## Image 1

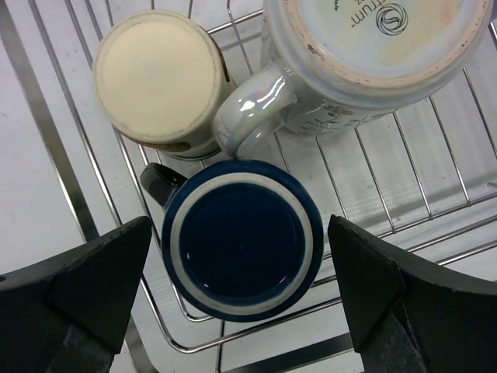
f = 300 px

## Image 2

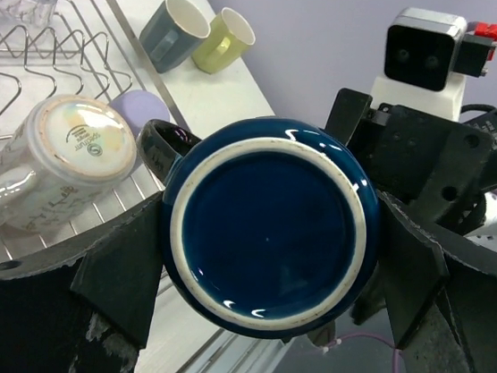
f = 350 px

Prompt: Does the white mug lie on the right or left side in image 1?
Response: right

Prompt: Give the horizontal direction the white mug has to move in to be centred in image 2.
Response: right

